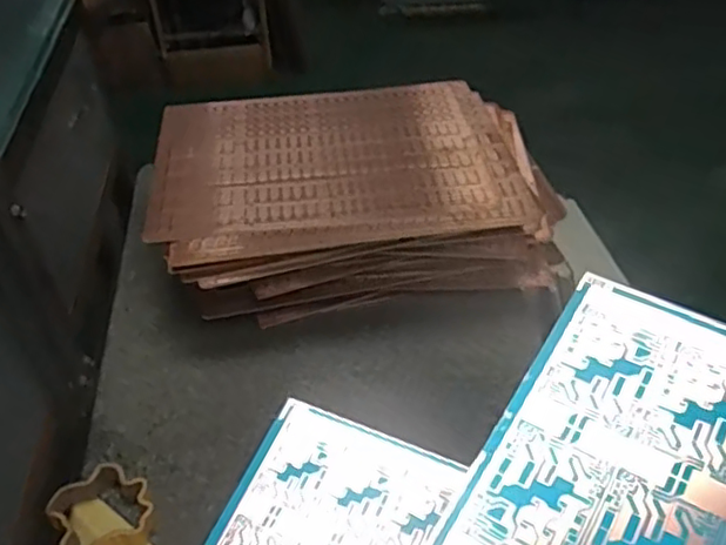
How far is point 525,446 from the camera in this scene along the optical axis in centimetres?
35.9

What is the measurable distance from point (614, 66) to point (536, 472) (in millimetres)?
1776

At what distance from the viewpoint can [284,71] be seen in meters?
2.022

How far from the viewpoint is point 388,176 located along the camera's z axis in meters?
0.693

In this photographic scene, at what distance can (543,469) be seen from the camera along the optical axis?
35.0cm

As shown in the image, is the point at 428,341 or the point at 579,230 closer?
the point at 428,341

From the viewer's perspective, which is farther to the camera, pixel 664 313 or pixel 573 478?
pixel 664 313

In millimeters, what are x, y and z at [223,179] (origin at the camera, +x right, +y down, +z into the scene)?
(-134, -90, 687)

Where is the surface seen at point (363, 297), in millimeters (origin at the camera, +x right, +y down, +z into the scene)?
(1, 25, 716)

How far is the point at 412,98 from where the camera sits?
800 millimetres

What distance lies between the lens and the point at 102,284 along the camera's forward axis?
69.2 cm

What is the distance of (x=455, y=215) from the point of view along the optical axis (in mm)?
649

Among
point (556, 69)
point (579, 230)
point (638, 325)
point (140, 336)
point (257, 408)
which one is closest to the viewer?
point (638, 325)

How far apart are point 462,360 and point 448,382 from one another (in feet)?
0.097

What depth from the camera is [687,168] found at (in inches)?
70.41

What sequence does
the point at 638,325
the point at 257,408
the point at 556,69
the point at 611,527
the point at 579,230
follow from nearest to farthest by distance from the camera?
the point at 611,527
the point at 638,325
the point at 257,408
the point at 579,230
the point at 556,69

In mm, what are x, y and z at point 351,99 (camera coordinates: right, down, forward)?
(-13, -195, 803)

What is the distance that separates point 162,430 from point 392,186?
304 millimetres

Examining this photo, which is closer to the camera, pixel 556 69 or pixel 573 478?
pixel 573 478

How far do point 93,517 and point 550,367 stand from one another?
0.383m

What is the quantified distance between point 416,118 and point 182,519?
0.462 metres

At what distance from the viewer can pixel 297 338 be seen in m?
0.683

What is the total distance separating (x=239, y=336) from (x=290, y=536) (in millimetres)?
212
